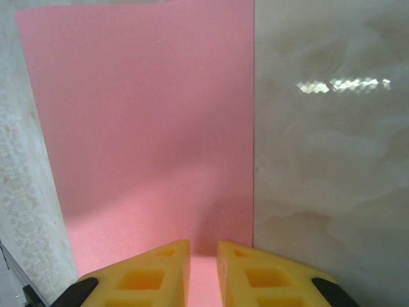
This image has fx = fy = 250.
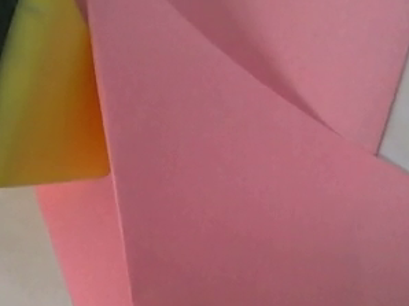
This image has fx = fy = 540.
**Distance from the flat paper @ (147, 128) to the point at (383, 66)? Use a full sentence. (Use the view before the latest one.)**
The vector from the point at (383, 66) to the flat paper @ (147, 128) has a length of 0.075 m.

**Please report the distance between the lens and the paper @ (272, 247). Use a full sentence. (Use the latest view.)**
The paper @ (272, 247) is at a depth of 0.100 m.

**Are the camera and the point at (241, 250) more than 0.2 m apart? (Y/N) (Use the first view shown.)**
N

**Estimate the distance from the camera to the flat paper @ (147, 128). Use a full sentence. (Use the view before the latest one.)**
Relative to the camera, the flat paper @ (147, 128) sits at a depth of 0.096 m.

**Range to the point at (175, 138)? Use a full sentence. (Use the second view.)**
The range from the camera to the point at (175, 138) is 0.109 m.

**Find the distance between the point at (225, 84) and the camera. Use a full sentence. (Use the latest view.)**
Seen from the camera, the point at (225, 84) lies at a depth of 0.111 m.

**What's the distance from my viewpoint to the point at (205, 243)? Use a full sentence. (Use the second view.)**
Along the camera's viewing axis, the point at (205, 243) is 0.102 m out.

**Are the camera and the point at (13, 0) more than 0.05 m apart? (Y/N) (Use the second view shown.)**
Y

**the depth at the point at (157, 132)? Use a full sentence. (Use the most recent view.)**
Along the camera's viewing axis, the point at (157, 132) is 0.110 m out.

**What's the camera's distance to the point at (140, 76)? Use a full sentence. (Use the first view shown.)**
The camera sees the point at (140, 76) at a depth of 0.091 m.

